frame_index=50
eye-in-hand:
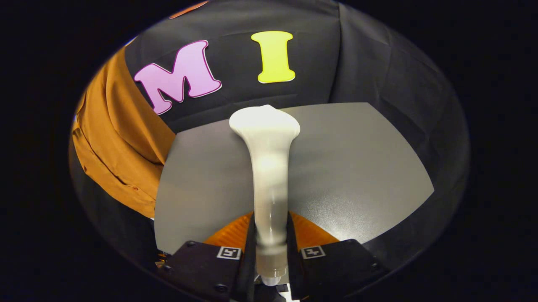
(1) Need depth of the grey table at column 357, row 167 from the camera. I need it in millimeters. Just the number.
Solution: 191
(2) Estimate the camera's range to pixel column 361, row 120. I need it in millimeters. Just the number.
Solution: 259
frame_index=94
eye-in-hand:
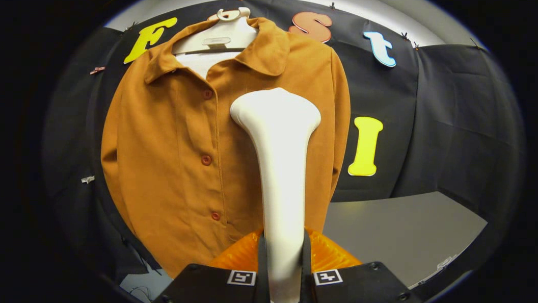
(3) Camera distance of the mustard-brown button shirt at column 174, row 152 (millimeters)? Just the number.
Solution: 208
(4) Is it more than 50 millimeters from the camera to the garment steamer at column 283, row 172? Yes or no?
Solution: Yes.
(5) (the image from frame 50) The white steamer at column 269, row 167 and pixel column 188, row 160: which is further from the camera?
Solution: pixel column 188, row 160
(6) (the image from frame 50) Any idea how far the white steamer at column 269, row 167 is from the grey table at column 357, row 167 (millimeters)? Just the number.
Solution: 145
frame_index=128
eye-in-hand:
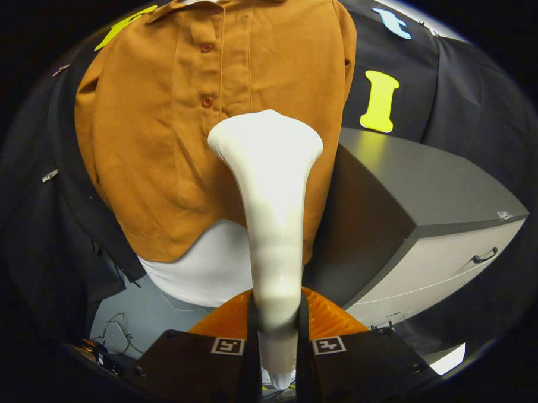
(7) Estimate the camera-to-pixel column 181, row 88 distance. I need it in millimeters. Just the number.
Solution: 178
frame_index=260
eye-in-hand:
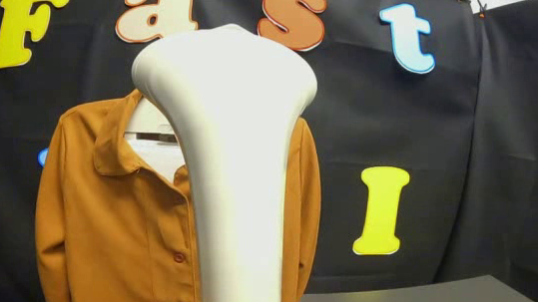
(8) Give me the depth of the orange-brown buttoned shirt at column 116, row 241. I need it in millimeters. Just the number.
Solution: 411
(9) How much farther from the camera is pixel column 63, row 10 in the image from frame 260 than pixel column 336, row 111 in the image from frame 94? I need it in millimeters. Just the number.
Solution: 536
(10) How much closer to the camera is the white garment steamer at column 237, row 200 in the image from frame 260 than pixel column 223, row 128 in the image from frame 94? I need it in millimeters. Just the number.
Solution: 96
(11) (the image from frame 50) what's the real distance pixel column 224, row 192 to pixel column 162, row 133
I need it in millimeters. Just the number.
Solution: 205
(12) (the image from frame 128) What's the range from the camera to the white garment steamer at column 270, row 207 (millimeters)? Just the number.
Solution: 115
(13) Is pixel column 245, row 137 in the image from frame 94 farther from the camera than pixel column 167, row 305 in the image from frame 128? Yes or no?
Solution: No.
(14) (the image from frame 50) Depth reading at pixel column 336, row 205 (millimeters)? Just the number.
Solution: 162
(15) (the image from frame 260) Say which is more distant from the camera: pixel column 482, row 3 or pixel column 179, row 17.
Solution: pixel column 482, row 3
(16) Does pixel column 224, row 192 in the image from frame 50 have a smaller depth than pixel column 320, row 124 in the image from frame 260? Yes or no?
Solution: Yes.
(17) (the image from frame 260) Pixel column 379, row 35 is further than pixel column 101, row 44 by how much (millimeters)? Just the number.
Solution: 131
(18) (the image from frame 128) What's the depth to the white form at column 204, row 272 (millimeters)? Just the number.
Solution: 312
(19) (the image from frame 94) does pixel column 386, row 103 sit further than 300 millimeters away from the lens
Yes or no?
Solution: Yes.
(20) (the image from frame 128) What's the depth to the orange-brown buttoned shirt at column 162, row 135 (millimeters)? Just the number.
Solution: 207
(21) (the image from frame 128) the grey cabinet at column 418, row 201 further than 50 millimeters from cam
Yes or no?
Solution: Yes.
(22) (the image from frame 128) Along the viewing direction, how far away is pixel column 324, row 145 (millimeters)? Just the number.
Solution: 222
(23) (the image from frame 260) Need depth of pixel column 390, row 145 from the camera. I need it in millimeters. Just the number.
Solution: 931
